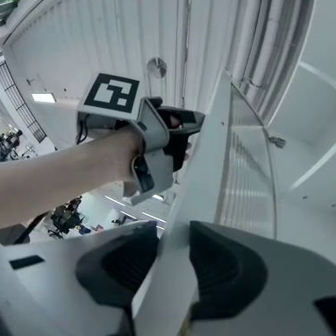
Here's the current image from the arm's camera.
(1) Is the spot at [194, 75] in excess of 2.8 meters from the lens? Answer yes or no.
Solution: No
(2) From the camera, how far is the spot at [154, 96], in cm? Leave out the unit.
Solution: 159.8
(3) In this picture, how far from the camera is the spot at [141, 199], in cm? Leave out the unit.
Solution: 13.7
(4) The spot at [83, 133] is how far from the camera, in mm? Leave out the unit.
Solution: 149
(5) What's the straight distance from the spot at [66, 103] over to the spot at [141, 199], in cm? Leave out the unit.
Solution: 329.1
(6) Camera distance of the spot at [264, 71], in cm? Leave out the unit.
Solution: 65.5
